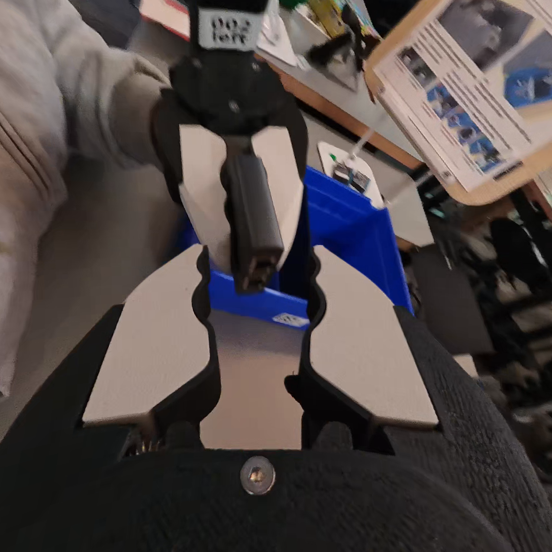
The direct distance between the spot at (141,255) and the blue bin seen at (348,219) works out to 33.2 centimetres.
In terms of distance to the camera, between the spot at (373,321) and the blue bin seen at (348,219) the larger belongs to the blue bin seen at (348,219).
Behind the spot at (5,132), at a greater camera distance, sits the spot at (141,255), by 15.8 centimetres.
